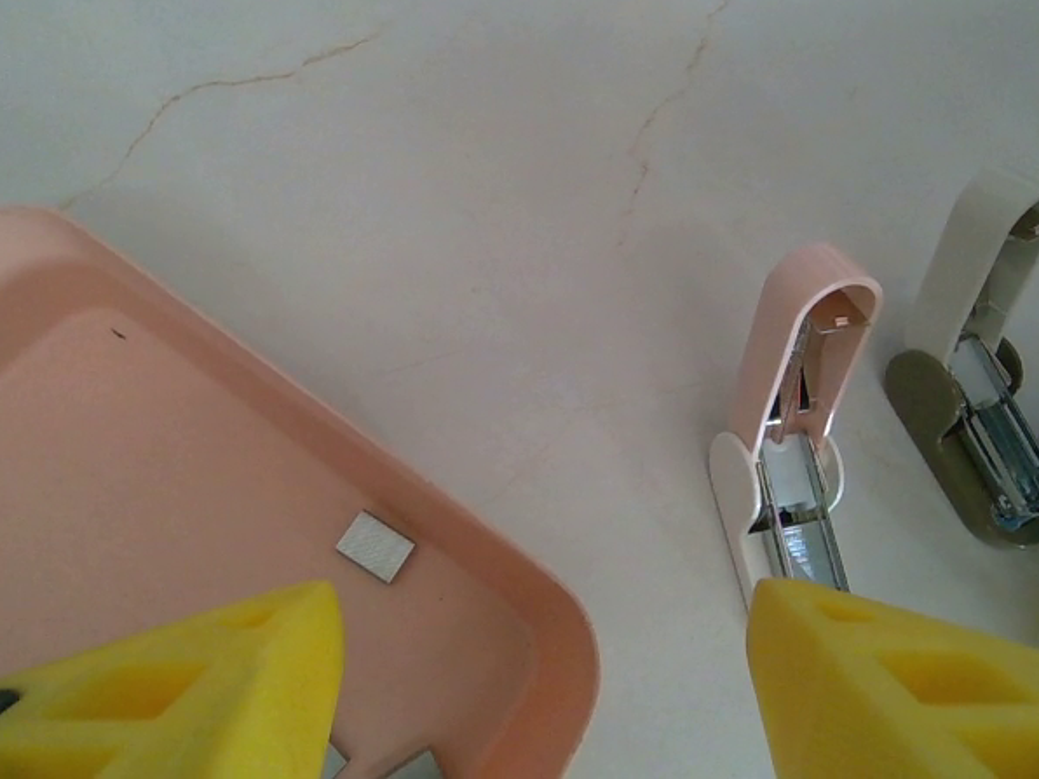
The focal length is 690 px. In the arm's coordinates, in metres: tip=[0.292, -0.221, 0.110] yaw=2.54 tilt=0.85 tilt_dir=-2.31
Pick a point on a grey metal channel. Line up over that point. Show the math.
Grey metal channel: pixel (984, 413)
Where the gripper would land: (492, 628)
Gap right in the image: about 0.139 m
Gap up in the image: about 0.055 m
Image right, in the arm's axes = (cos(yaw), sin(yaw)) = (cos(2.54), sin(2.54)) = (-0.824, 0.566)
Image up, in the arm's axes = (-sin(yaw), cos(yaw)) = (-0.566, -0.824)
Move = gap right * image right + gap up * image up = 0.139 * (-0.824, 0.566) + 0.055 * (-0.566, -0.824) = (-0.146, 0.033) m
New position = tip + move = (0.292, -0.221) + (-0.146, 0.033) = (0.146, -0.188) m
Length of the move = sqrt((-0.146)^2 + 0.033^2) = 0.150 m
Lined up before the move (within 0.02 m)? 0.150 >= 0.02, so no
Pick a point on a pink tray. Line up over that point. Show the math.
Pink tray: pixel (499, 553)
Where the gripper would land: (492, 628)
Gap right in the image: about -0.002 m
Gap up in the image: about 0.015 m
Image right, in the arm's axes = (cos(yaw), sin(yaw)) = (cos(2.54), sin(2.54)) = (-0.824, 0.566)
Image up, in the arm's axes = (-sin(yaw), cos(yaw)) = (-0.566, -0.824)
Move = gap right * image right + gap up * image up = -0.002 * (-0.824, 0.566) + 0.015 * (-0.566, -0.824) = (-0.007, -0.013) m
New position = tip + move = (0.292, -0.221) + (-0.007, -0.013) = (0.285, -0.234) m
Length of the move = sqrt((-0.007)^2 + (-0.013)^2) = 0.015 m
Lined up before the move (within 0.02 m)? 0.015 < 0.02, so yes
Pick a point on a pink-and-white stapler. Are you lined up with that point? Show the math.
Pink-and-white stapler: pixel (795, 466)
Where the gripper would land: (492, 628)
Gap right in the image: about 0.079 m
Gap up in the image: about 0.039 m
Image right, in the arm's axes = (cos(yaw), sin(yaw)) = (cos(2.54), sin(2.54)) = (-0.824, 0.566)
Image up, in the arm's axes = (-sin(yaw), cos(yaw)) = (-0.566, -0.824)
Move = gap right * image right + gap up * image up = 0.079 * (-0.824, 0.566) + 0.039 * (-0.566, -0.824) = (-0.087, 0.013) m
New position = tip + move = (0.292, -0.221) + (-0.087, 0.013) = (0.205, -0.208) m
Length of the move = sqrt((-0.087)^2 + 0.013^2) = 0.088 m
Lined up (within 0.02 m)? 0.088 >= 0.02, so no
